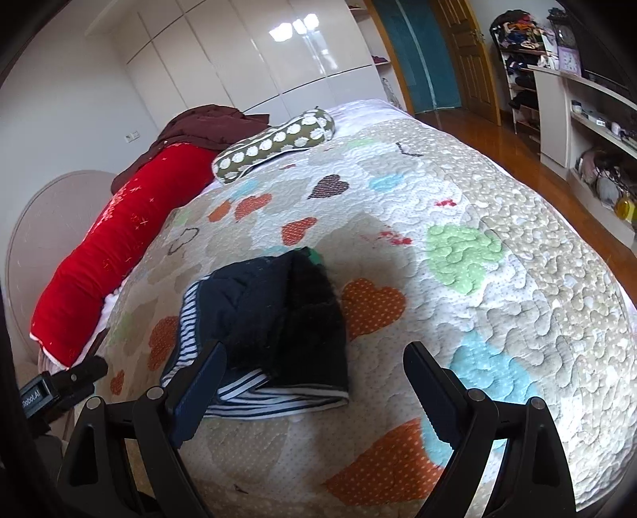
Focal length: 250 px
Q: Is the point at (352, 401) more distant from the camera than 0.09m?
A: Yes
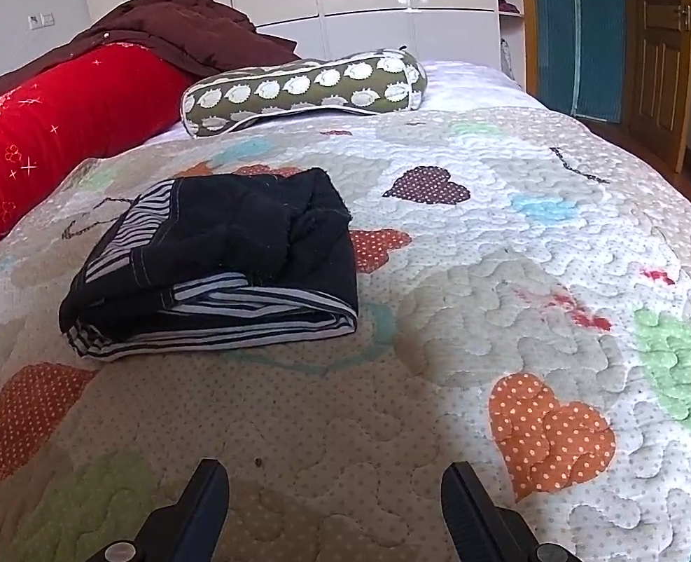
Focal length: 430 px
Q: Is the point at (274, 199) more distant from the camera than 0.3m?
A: No
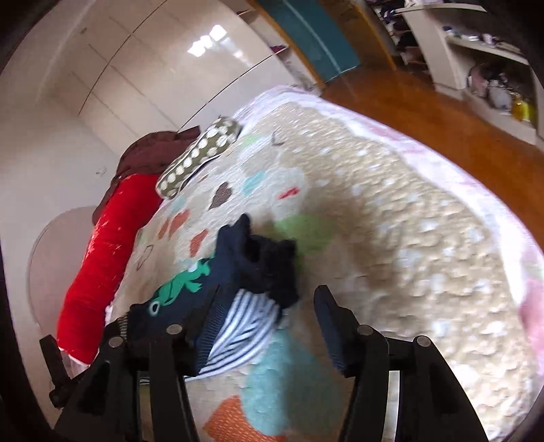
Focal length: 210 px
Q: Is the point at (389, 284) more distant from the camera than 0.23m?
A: No
